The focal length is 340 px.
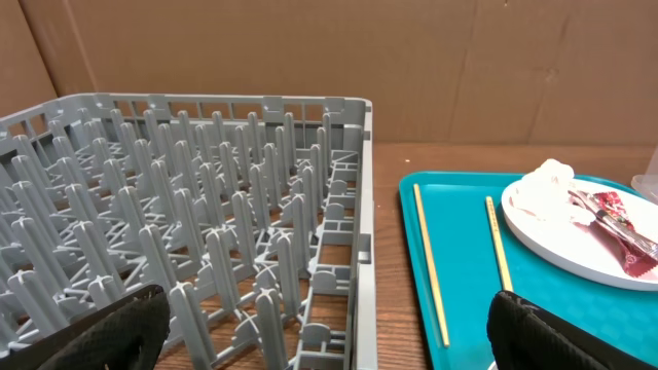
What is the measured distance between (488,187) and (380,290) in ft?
0.812

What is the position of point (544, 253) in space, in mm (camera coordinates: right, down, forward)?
(212, 67, 327)

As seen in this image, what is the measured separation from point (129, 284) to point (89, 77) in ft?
1.603

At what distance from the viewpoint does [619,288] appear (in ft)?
1.000

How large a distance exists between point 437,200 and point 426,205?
0.020m

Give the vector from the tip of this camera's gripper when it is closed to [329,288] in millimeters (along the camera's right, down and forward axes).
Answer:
(0, 58, 202)

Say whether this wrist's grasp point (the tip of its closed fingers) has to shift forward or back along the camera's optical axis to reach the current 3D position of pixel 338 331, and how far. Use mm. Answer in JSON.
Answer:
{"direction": "forward", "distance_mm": 161}

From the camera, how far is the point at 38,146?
47.0cm

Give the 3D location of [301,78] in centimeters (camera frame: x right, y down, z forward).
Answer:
(-4.8, -18.1, 56.6)

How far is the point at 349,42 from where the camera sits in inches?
20.88

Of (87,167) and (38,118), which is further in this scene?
(38,118)

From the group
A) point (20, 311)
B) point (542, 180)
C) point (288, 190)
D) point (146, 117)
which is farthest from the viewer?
point (146, 117)

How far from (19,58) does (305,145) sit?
0.514m

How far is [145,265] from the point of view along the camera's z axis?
12.21 inches

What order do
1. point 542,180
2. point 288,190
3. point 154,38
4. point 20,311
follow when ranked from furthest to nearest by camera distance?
1. point 154,38
2. point 288,190
3. point 542,180
4. point 20,311

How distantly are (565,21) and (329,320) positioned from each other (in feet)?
1.803

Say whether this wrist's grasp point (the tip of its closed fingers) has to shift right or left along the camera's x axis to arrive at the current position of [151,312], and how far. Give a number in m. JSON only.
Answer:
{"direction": "left", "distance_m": 0.046}

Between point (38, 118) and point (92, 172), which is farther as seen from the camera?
point (38, 118)

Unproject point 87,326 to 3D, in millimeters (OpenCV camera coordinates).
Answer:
(-49, 29, 68)

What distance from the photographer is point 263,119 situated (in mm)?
516

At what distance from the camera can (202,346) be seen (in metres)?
0.218

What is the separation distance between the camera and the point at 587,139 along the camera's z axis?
58.9 cm

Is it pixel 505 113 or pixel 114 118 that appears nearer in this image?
pixel 114 118

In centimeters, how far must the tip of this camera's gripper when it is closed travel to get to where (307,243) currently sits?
22.2

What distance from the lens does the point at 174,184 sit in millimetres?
405

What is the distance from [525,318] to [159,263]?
0.813 ft

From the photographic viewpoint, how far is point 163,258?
0.255 m
